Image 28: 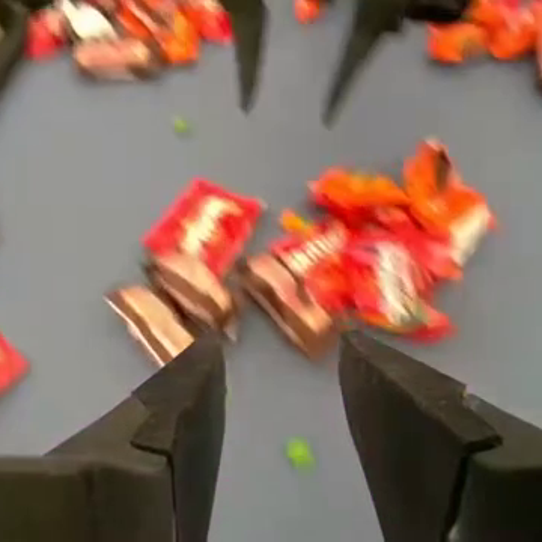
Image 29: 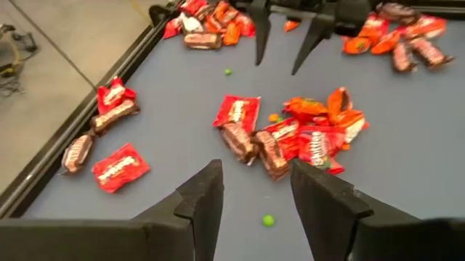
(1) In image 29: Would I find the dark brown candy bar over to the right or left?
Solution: left
